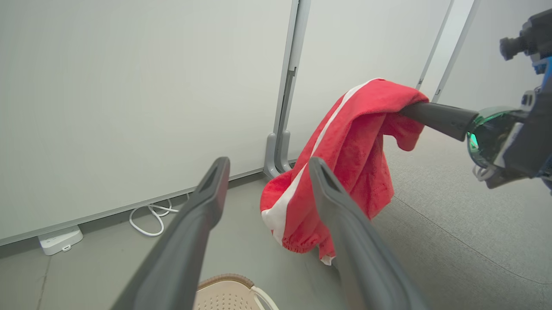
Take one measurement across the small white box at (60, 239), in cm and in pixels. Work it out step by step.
Physical size ≈ 6.1 cm
Edges: (58, 230), (64, 251)
Apparent size = √((64 − 58)² + (251 − 230)²) = 22 px
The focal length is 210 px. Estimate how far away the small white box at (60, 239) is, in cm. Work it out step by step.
Depth = focal length × physical size ÷ apparent size = 210 × 6.1 ÷ 22 = 58.2 cm
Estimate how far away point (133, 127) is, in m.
0.56
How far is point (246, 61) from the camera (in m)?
0.67
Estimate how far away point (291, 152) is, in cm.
100.4
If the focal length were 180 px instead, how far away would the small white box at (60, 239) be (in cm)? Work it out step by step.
Depth = focal length × physical size ÷ apparent size = 180 × 6.1 ÷ 22 = 49.9 cm
